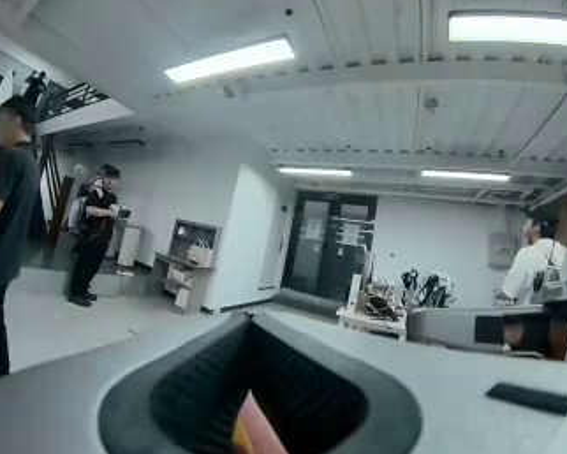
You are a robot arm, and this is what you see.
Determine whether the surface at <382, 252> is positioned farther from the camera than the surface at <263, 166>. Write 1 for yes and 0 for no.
1

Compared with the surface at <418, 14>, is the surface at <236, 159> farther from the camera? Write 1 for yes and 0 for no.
1

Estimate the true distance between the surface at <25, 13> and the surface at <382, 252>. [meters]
6.45 meters

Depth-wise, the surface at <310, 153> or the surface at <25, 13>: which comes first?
the surface at <25, 13>

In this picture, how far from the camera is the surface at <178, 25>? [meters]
1.79 meters

